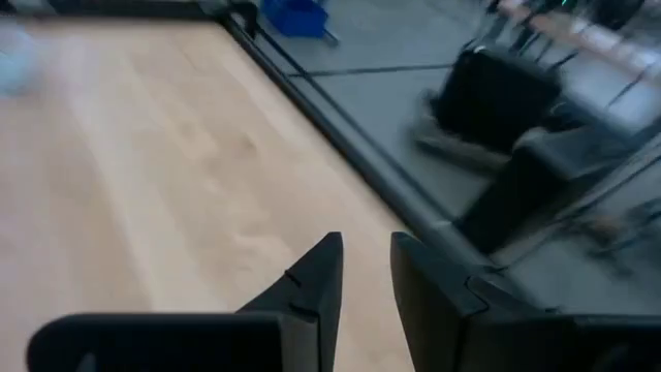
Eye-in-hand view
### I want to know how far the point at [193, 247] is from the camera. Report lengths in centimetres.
About 34.0 cm.

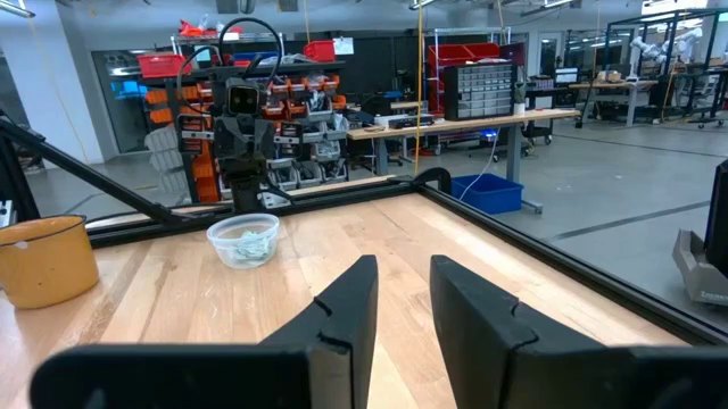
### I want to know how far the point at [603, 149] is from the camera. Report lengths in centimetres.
About 469.5 cm.

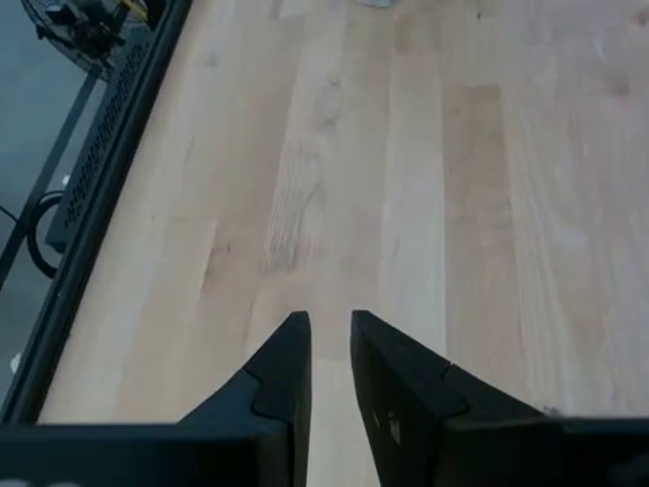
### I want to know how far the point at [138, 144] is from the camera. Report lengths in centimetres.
About 44.7 cm.

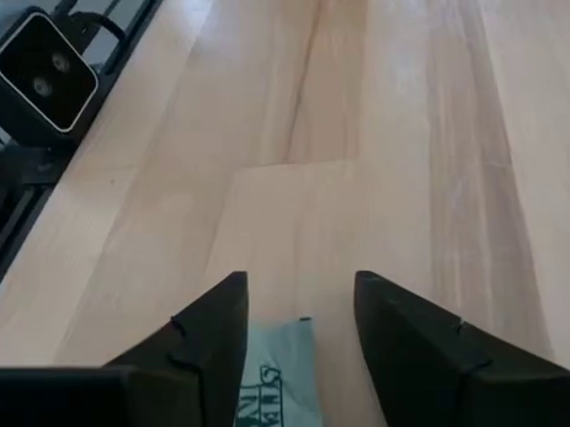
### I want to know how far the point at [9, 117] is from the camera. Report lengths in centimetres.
About 17.3 cm.

